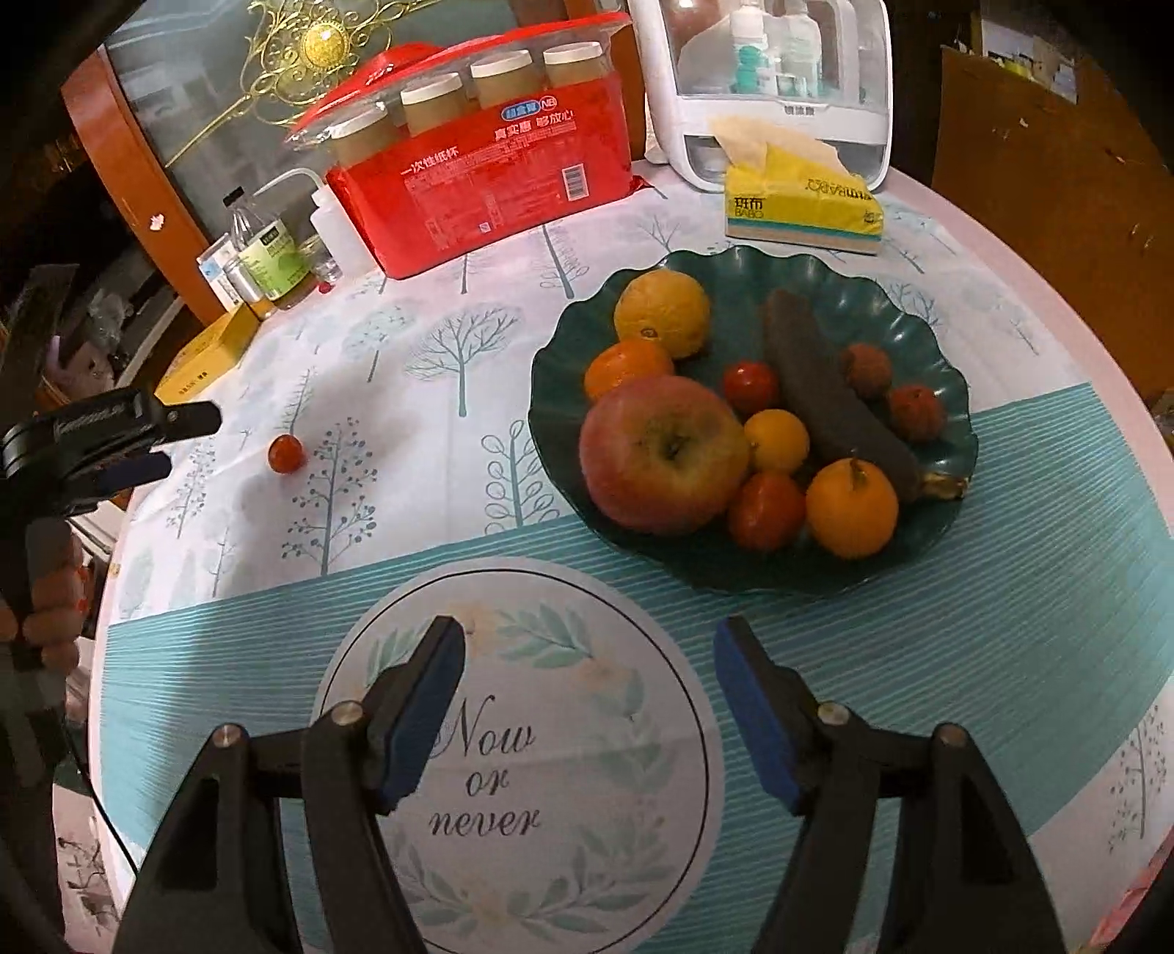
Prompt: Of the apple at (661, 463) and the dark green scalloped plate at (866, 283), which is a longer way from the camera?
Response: The dark green scalloped plate.

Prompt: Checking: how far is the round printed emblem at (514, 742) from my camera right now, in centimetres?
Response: 17.0 centimetres.

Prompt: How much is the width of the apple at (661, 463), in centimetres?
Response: 6.3 centimetres.

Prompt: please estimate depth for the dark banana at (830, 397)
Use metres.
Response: 0.182 metres.

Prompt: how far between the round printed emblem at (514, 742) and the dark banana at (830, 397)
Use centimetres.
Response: 20.8 centimetres.

